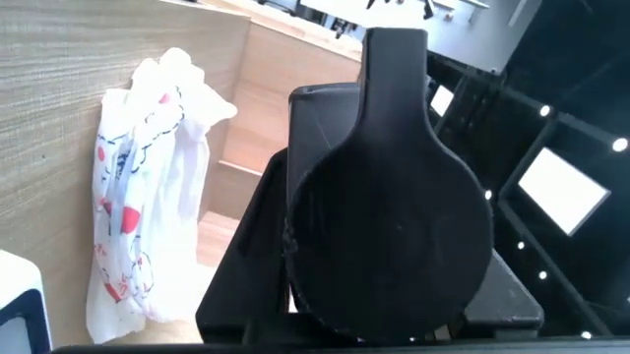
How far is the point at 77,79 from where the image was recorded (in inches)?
9.50

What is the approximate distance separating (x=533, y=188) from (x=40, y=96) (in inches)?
139.15

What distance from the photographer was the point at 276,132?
2.395ft

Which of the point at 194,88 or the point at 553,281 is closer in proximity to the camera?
the point at 194,88

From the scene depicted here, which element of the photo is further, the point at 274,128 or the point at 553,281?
the point at 553,281

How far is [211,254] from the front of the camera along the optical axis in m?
0.678

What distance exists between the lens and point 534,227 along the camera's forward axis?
10.056 feet

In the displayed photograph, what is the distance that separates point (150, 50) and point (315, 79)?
1.335 feet

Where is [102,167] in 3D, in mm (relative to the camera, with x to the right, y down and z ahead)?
(-189, -7, 287)

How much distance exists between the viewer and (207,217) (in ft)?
2.531

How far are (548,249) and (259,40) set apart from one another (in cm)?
328.1

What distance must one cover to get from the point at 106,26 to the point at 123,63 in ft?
0.135

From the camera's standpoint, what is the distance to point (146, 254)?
0.326 metres

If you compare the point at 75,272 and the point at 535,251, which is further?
the point at 535,251

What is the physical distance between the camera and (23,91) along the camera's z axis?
20.2 centimetres

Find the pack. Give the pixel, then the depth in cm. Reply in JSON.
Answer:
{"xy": [153, 197], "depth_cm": 30.9}

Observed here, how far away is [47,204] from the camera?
0.257m

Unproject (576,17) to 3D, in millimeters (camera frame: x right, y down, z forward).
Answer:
(2678, -1613, 3232)
